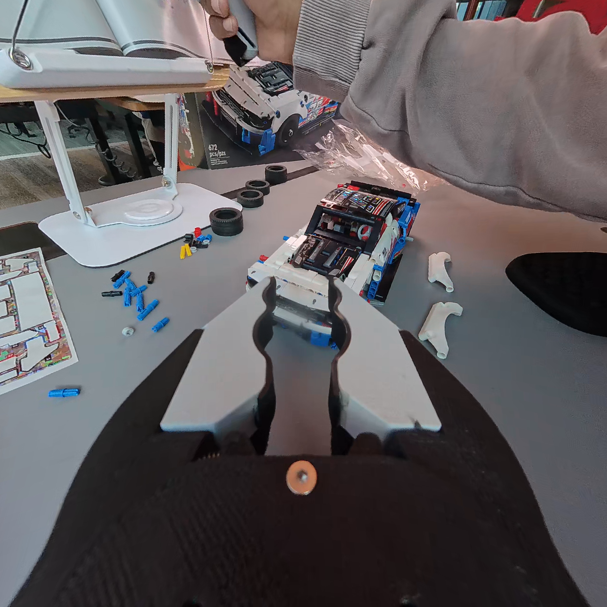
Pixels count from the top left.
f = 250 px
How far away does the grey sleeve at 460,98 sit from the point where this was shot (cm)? 23.4cm, roughly.
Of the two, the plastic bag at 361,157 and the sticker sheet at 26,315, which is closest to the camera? The sticker sheet is nearer the lens.
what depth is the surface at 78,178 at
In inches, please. About 86.5in from the camera.
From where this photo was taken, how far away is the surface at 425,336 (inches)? I'd say 8.9in.
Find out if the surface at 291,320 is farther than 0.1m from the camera Yes.
